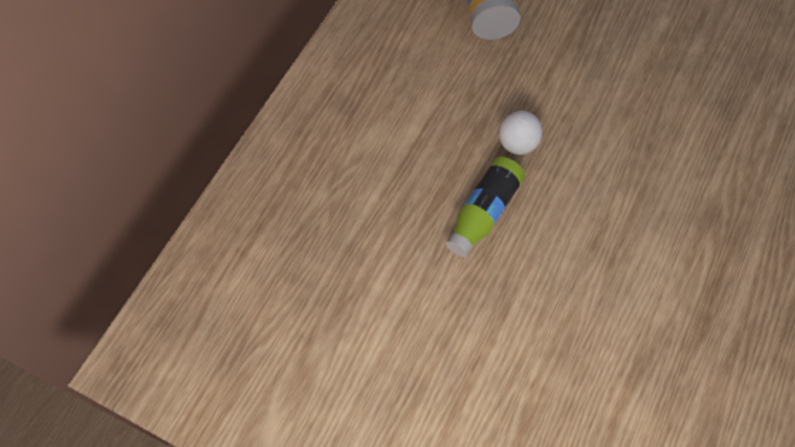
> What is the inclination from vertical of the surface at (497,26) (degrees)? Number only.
0
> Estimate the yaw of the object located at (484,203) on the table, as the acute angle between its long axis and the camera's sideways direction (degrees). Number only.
57
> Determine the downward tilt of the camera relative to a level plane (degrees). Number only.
64
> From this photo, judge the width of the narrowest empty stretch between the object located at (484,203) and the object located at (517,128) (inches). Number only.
1.0
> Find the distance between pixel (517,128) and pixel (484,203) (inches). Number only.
4.5
